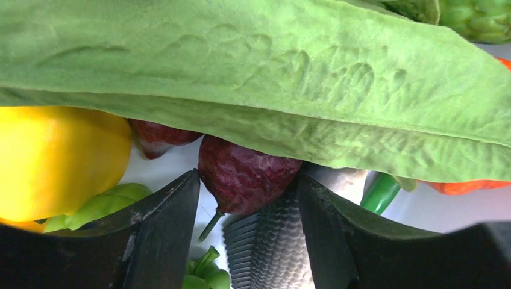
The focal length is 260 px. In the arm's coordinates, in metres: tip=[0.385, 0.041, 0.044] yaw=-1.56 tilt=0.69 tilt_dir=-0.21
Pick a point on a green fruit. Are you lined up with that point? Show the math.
Green fruit: pixel (478, 18)
Where the gripper would land, going straight down: (247, 179)
Offset right in the image ≈ 0.119 m
Offset up in the image ≈ 0.088 m
Image right, in the arm's axes = (cos(yaw), sin(yaw)) = (cos(-1.56), sin(-1.56)) = (0.011, -1.000)
Image up, in the arm's axes = (-sin(yaw), cos(yaw)) = (1.000, 0.011)
Move = offset right × image right + offset up × image up = 0.119 × (0.011, -1.000) + 0.088 × (1.000, 0.011) = (0.089, -0.118) m
Goal = tip + move = (0.385, 0.041) + (0.089, -0.118) = (0.474, -0.077) m
Distance to move = √(0.089² + (-0.118)²) = 0.148 m
Lined up (within 0.02 m)? 0.148 ≥ 0.02, so no
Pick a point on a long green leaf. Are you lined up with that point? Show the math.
Long green leaf: pixel (331, 83)
Where the gripper would land, going straight down: (247, 179)
Offset right in the image ≈ 0.019 m
Offset up in the image ≈ 0.052 m
Image right, in the arm's axes = (cos(yaw), sin(yaw)) = (cos(-1.56), sin(-1.56)) = (0.011, -1.000)
Image up, in the arm's axes = (-sin(yaw), cos(yaw)) = (1.000, 0.011)
Move = offset right × image right + offset up × image up = 0.019 × (0.011, -1.000) + 0.052 × (1.000, 0.011) = (0.052, -0.018) m
Goal = tip + move = (0.385, 0.041) + (0.052, -0.018) = (0.437, 0.023) m
Distance to move = √(0.052² + (-0.018)²) = 0.055 m
Lined up (within 0.02 m)? 0.055 ≥ 0.02, so no
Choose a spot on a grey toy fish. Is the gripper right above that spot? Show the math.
Grey toy fish: pixel (263, 237)
Where the gripper would land, going straight down: (247, 179)
Offset right in the image ≈ 0.011 m
Offset up in the image ≈ -0.040 m
Image right, in the arm's axes = (cos(yaw), sin(yaw)) = (cos(-1.56), sin(-1.56)) = (0.011, -1.000)
Image up, in the arm's axes = (-sin(yaw), cos(yaw)) = (1.000, 0.011)
Move = offset right × image right + offset up × image up = 0.011 × (0.011, -1.000) + (-0.040) × (1.000, 0.011) = (-0.040, -0.011) m
Goal = tip + move = (0.385, 0.041) + (-0.040, -0.011) = (0.345, 0.030) m
Distance to move = √((-0.040)² + (-0.011)²) = 0.041 m
Lined up (within 0.02 m)? 0.041 ≥ 0.02, so no
